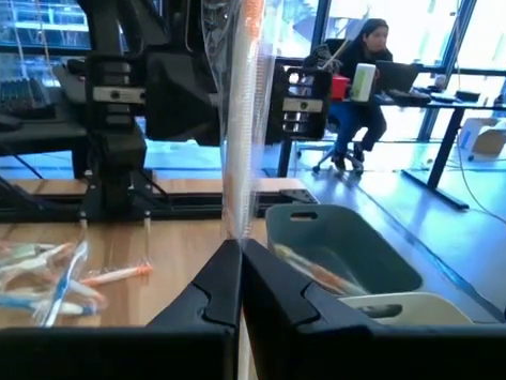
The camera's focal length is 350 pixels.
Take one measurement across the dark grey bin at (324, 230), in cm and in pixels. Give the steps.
Real size ≈ 21.5 cm
Edge pixels: (266, 211), (421, 277)
Size in the image = √((421 − 266)² + (277 − 211)²) = 168 px
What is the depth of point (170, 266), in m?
0.51
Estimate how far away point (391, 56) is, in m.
2.39
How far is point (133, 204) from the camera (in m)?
0.61
